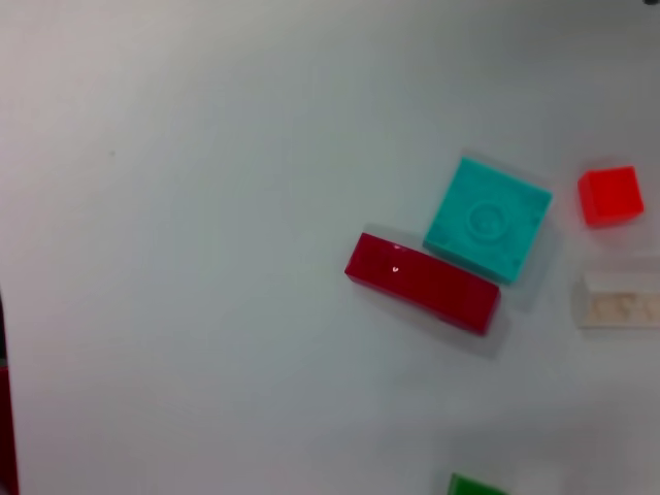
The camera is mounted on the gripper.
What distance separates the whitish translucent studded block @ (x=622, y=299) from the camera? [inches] Estimated at 8.0in.
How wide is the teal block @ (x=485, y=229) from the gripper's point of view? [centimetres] Just about 3.1cm.
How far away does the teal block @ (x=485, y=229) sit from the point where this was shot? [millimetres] It's about 203mm away.
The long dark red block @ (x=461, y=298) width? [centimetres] Maybe 1.6cm.
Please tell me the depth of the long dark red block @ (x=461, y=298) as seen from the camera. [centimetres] Depth: 19.8cm.
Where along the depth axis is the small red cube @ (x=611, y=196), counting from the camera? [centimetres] I'd estimate 20.2cm.
